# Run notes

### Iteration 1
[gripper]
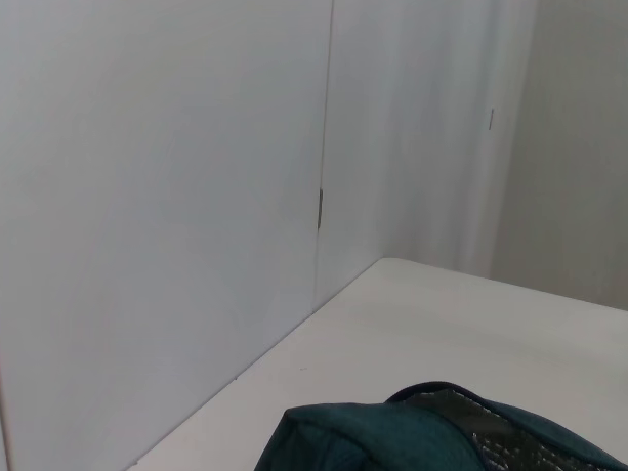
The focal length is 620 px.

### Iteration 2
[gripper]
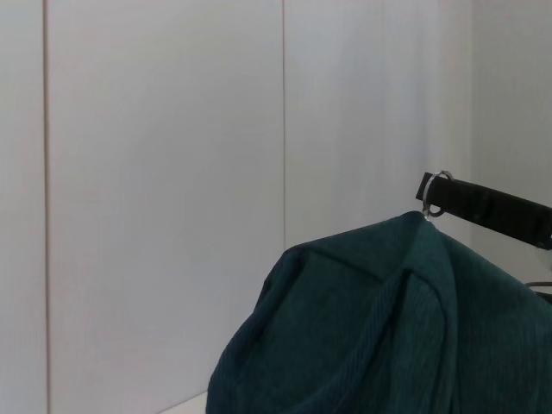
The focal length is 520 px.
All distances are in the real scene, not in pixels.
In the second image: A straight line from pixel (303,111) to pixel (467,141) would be 97.4 centimeters long.
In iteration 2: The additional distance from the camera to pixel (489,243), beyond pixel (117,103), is 112.8 centimeters.
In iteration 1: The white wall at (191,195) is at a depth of 44.9 centimeters.
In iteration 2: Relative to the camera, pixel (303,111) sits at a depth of 79.6 centimeters.
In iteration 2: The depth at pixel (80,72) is 47.8 centimeters.
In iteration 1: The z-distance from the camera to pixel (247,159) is 50.2 centimeters.
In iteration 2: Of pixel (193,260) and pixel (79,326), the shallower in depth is pixel (79,326).
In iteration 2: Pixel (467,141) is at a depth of 160.1 centimeters.
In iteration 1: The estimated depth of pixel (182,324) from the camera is 47.7 centimeters.
